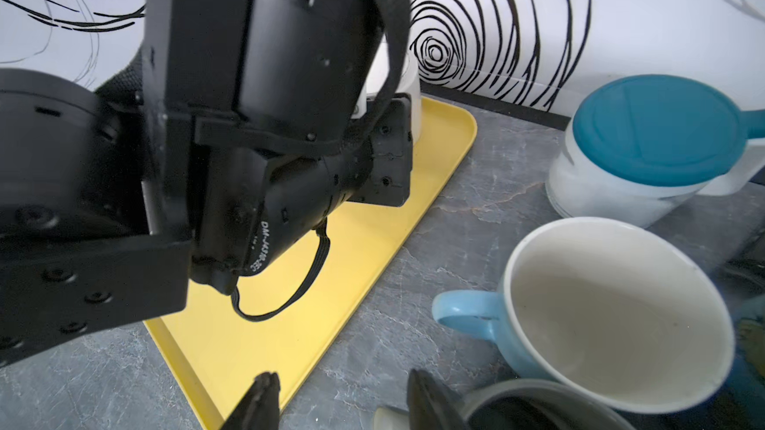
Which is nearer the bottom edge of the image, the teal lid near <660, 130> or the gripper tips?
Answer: the gripper tips
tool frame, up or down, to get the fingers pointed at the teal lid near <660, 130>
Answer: up
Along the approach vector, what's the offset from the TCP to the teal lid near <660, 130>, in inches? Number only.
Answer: 4.9
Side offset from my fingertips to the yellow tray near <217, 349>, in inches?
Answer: 4.7 left
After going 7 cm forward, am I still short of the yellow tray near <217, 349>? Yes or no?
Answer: yes
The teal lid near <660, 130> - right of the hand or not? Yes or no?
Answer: yes
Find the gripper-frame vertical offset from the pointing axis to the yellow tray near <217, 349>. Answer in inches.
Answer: 5.9 down
